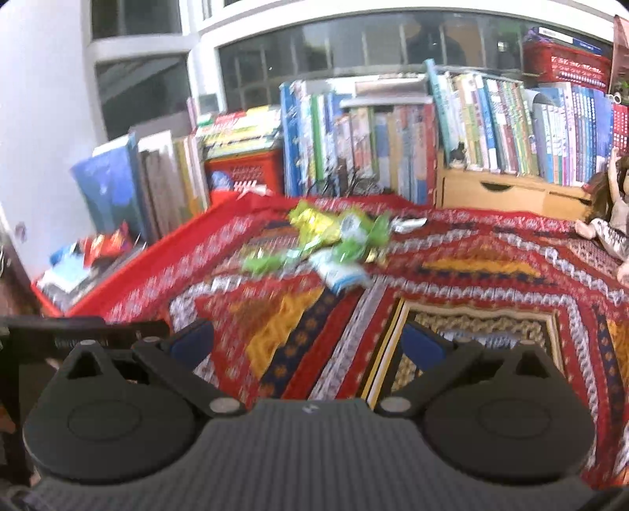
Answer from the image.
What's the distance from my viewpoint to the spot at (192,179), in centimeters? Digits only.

68.9

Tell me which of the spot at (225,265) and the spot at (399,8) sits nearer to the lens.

spot at (225,265)

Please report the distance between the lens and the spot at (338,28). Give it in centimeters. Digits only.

70.8

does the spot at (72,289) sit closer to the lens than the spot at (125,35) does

yep

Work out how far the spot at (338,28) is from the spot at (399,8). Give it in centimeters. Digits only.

21.6

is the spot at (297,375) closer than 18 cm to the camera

nope

